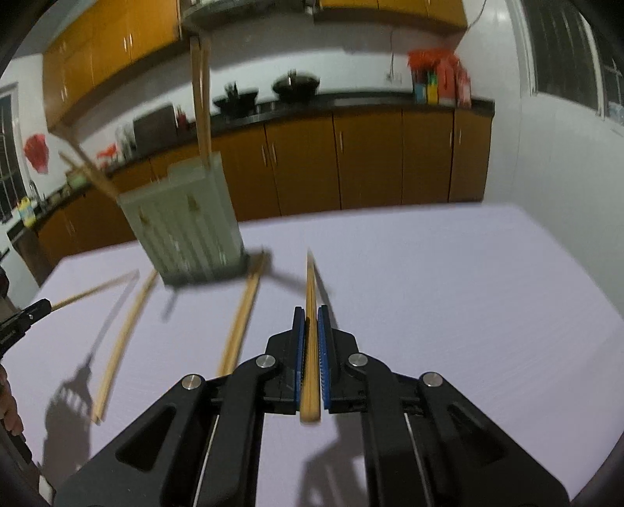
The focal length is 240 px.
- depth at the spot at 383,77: 149 centimetres
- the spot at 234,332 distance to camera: 23 centimetres
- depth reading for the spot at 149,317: 26 centimetres
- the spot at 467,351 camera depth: 18 centimetres
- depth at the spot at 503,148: 116 centimetres
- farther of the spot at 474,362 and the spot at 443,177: The spot at 443,177
